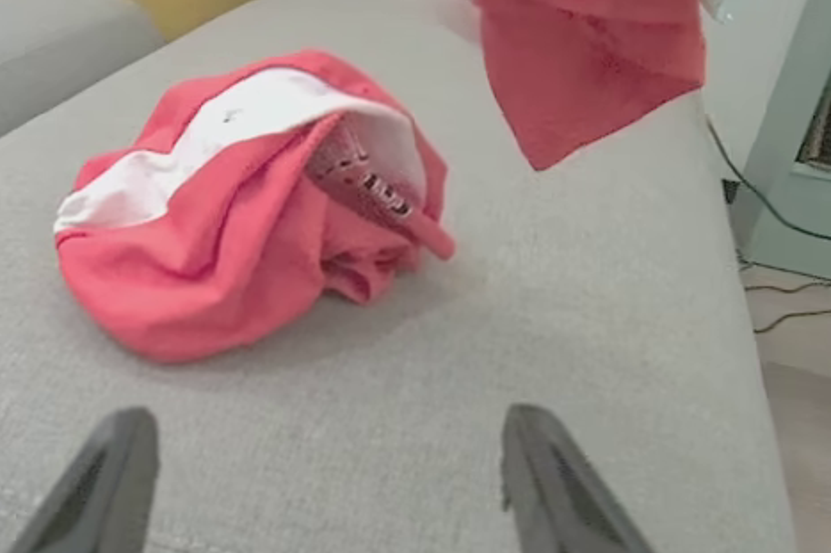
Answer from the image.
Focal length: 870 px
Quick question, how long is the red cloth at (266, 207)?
17.5 centimeters
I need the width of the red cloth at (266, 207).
12.0 centimeters
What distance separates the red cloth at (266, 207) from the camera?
35.7 centimeters
